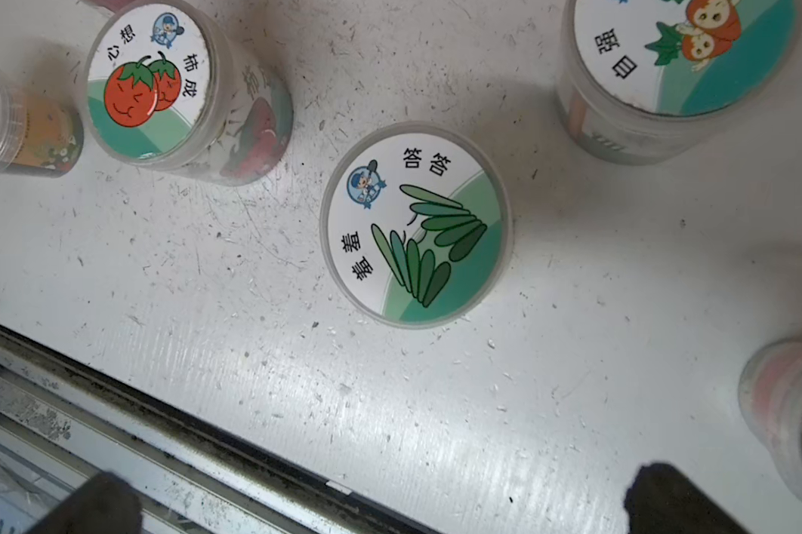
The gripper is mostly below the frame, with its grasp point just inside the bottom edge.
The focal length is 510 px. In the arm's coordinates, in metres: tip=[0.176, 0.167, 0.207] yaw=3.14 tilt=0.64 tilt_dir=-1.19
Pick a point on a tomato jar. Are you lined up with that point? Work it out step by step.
Tomato jar: pixel (191, 108)
Going straight down, the gripper lands at: (467, 354)
Offset right in the picture ≈ -0.125 m
Offset up in the picture ≈ 0.116 m
Picture right, in the arm's axes = (cos(yaw), sin(yaw)) = (cos(3.14), sin(3.14)) = (-1.000, 0.002)
Picture up, in the arm's axes = (-sin(yaw), cos(yaw)) = (-0.002, -1.000)
Move = offset right * picture right + offset up * picture up = -0.125 * (-1.000, 0.002) + 0.116 * (-0.002, -1.000) = (0.125, -0.116) m
New position = tip + move = (0.176, 0.167) + (0.125, -0.116) = (0.301, 0.051) m
Length of the move = sqrt(0.125^2 + (-0.116)^2) = 0.171 m
Lined up (within 0.02 m)? 0.171 >= 0.02, so no
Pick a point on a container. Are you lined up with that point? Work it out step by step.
Container: pixel (680, 24)
Going straight down, the gripper lands at: (467, 354)
Offset right in the picture ≈ 0.089 m
Offset up in the picture ≈ 0.130 m
Picture right, in the arm's axes = (cos(yaw), sin(yaw)) = (cos(3.14), sin(3.14)) = (-1.000, 0.002)
Picture up, in the arm's axes = (-sin(yaw), cos(yaw)) = (-0.002, -1.000)
Move = offset right * picture right + offset up * picture up = 0.089 * (-1.000, 0.002) + 0.130 * (-0.002, -1.000) = (-0.089, -0.130) m
New position = tip + move = (0.176, 0.167) + (-0.089, -0.130) = (0.087, 0.037) m
Length of the move = sqrt((-0.089)^2 + (-0.130)^2) = 0.158 m
Lined up (within 0.02 m)? 0.158 >= 0.02, so no
